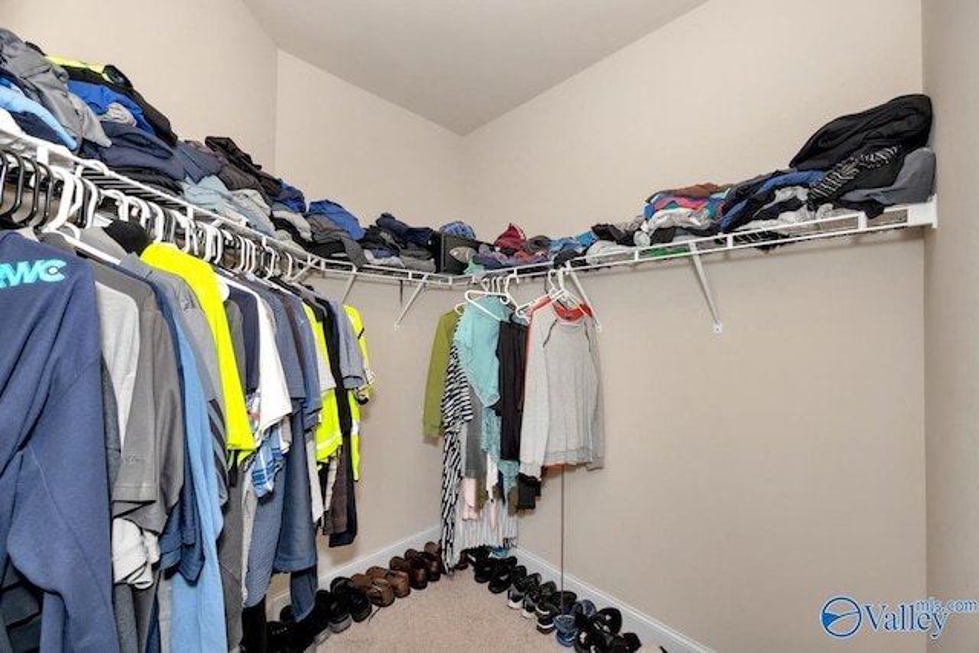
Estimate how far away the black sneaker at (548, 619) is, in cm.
190.9
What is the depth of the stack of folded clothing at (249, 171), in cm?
144.6
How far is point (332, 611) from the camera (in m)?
1.911
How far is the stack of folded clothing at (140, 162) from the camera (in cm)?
100.6
